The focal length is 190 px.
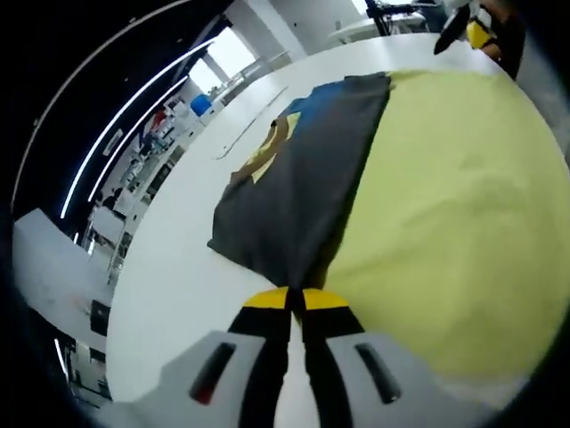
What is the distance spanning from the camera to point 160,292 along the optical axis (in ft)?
0.818

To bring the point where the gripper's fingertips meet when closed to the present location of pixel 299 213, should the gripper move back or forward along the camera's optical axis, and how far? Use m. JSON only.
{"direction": "forward", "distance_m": 0.037}

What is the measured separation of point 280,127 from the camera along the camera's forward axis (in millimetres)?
282

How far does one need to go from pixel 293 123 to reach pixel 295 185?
0.143 meters

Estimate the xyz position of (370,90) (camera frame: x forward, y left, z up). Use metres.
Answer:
(0.211, -0.109, 0.170)

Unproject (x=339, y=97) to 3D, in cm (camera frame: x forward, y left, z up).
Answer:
(24.3, -7.0, 17.2)

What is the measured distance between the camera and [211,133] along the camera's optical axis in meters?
0.662

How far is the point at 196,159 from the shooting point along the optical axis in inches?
21.84

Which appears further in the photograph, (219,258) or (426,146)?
(219,258)

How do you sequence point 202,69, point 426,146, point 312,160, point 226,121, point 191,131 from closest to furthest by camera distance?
point 426,146, point 312,160, point 226,121, point 191,131, point 202,69

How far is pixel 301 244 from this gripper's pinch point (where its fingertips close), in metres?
0.032

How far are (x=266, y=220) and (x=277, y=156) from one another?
101 mm

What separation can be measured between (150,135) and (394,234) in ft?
21.691

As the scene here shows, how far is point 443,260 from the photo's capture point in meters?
0.084

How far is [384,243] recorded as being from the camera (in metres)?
0.112

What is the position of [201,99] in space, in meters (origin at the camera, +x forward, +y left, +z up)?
(2.092, 1.292, 1.576)

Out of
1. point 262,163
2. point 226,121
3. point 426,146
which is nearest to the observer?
point 426,146

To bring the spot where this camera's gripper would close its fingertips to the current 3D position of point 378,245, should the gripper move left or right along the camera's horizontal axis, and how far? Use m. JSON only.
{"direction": "right", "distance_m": 0.058}

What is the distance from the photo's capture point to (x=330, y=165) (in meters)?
0.174

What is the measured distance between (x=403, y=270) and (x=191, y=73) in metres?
7.358

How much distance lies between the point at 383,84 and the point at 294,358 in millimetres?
326

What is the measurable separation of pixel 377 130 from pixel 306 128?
10.1 centimetres

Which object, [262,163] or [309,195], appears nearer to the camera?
[309,195]

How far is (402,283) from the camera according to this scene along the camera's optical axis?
92 millimetres

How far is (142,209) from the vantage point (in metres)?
1.661

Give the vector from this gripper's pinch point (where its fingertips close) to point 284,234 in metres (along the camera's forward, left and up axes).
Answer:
(0.033, 0.005, 0.031)

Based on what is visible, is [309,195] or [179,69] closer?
[309,195]
